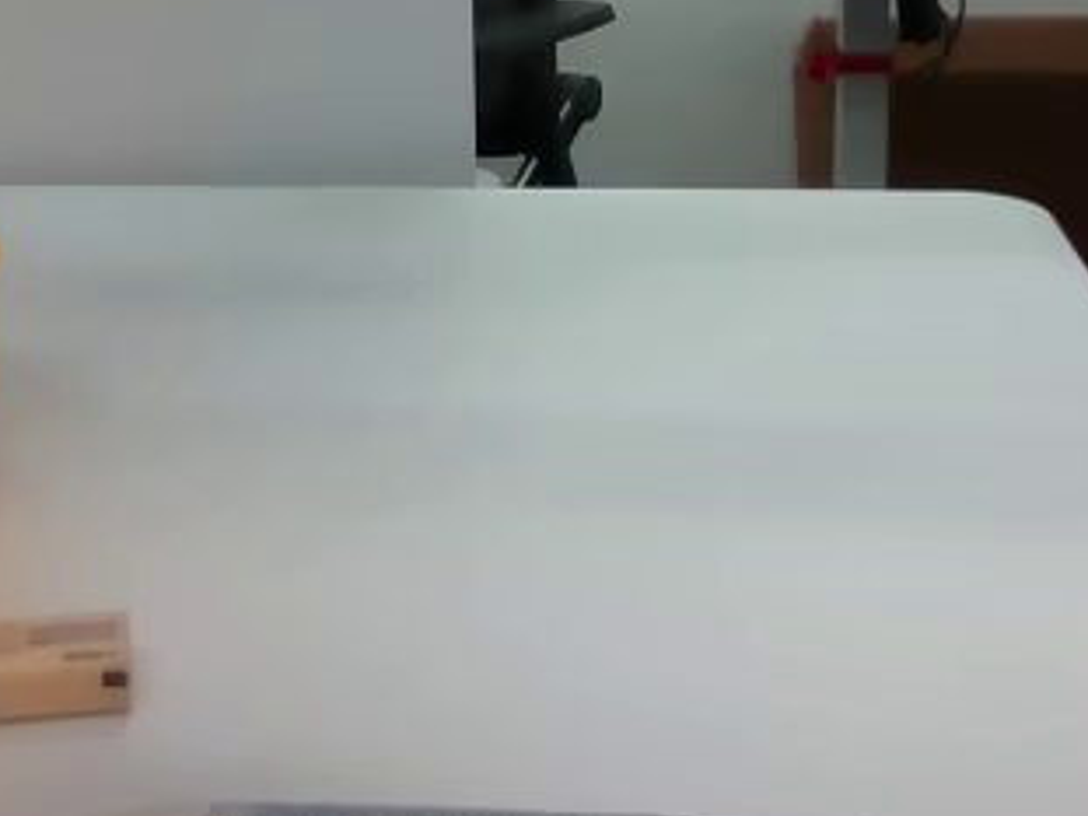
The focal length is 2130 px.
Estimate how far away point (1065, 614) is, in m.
0.449
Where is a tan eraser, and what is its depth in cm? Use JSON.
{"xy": [36, 670], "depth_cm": 41.3}
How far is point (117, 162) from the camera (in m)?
0.846
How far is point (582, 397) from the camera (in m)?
0.581
